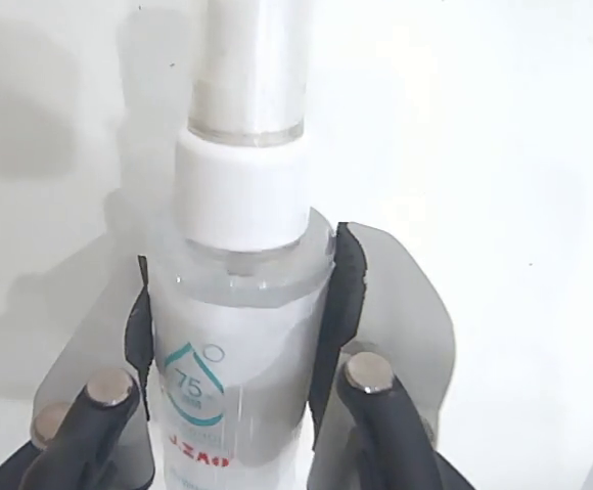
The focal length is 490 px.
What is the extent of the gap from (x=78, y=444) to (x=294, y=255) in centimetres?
5.0

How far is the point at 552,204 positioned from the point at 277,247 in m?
0.11

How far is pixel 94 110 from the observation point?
0.435 ft

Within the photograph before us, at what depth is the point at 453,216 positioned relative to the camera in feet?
0.53

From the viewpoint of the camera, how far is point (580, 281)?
0.17 m

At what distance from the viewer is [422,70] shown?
145 millimetres

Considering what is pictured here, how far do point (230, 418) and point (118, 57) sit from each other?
0.10 metres

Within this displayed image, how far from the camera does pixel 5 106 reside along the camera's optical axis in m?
0.13

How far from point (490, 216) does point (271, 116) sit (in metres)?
0.10

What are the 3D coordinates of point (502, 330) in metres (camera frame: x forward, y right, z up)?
(0.176, 0.071, -0.030)

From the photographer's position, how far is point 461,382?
0.18 m

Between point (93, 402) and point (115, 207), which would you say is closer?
point (93, 402)

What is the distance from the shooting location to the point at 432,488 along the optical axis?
71mm

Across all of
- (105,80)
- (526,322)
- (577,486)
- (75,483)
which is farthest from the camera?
(577,486)

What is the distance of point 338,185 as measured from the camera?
0.496 feet

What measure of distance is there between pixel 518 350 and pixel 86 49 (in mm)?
171

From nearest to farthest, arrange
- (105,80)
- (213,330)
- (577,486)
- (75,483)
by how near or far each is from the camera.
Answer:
(75,483)
(213,330)
(105,80)
(577,486)

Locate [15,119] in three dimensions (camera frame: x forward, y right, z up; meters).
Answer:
(0.129, -0.078, 0.035)

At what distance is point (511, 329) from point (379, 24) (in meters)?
0.11

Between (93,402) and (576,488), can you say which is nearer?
(93,402)

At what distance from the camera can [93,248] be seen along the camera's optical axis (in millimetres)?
144

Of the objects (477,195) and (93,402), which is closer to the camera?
(93,402)

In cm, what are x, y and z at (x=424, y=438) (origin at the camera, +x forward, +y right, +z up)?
(7.8, 2.0, -3.1)
